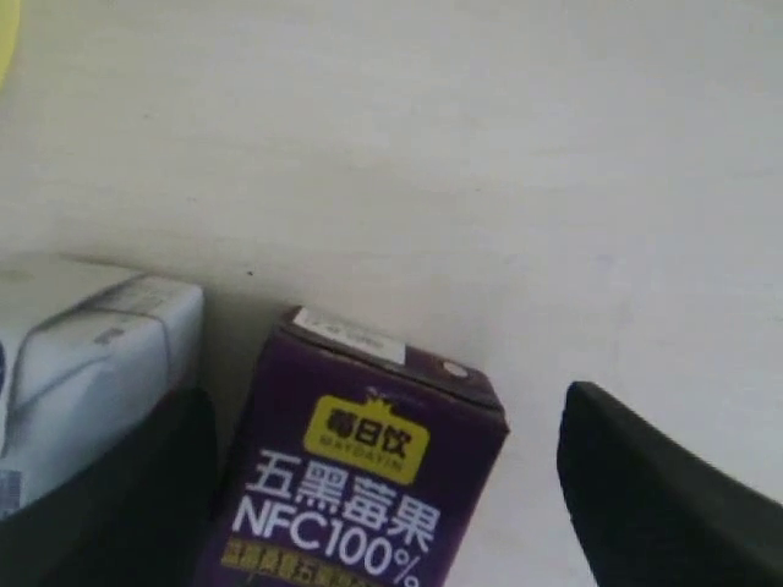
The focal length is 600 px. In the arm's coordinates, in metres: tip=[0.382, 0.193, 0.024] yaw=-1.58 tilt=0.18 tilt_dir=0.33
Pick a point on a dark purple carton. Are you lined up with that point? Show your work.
Dark purple carton: at (368, 443)
Spot straight below the gripper: (386, 428)
Error right in the image ~ -0.004 m
Error up in the image ~ -0.001 m
Image right, in the arm's axes = (cos(yaw), sin(yaw)) = (cos(-1.58), sin(-1.58)) = (-0.009, -1.000)
Image up, in the arm's axes = (-sin(yaw), cos(yaw)) = (1.000, -0.009)
Move = error right * image right + error up * image up = -0.004 * (-0.009, -1.000) + (-0.001) * (1.000, -0.009) = (-0.001, 0.004) m
Target = tip + move = (0.382, 0.193) + (-0.001, 0.004) = (0.381, 0.197) m
Distance to move = sqrt((-0.001)**2 + 0.004**2) = 0.004 m
Lined up (within 0.02 m)? 0.004 < 0.02, so yes
